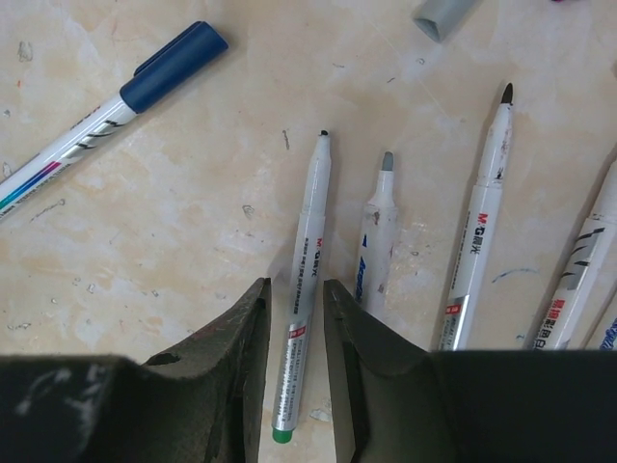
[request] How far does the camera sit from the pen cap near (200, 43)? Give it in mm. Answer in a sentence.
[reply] The estimated depth of the pen cap near (200, 43) from the camera is 128 mm.
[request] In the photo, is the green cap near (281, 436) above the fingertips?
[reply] No.
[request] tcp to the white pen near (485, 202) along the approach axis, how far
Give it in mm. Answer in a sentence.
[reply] Projected onto the approach axis, the distance from the fingertips to the white pen near (485, 202) comes to 15 mm.
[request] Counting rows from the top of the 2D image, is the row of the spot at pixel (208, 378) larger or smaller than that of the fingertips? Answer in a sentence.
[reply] The row number is larger for the spot at pixel (208, 378).
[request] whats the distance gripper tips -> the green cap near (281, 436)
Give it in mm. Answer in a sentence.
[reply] From the fingertips, the distance to the green cap near (281, 436) comes to 68 mm.
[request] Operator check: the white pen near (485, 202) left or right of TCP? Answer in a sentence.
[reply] Relative to my fingers, the white pen near (485, 202) is on my right.
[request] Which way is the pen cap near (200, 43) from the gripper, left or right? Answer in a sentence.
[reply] To center on the pen cap near (200, 43), the arm must translate left.
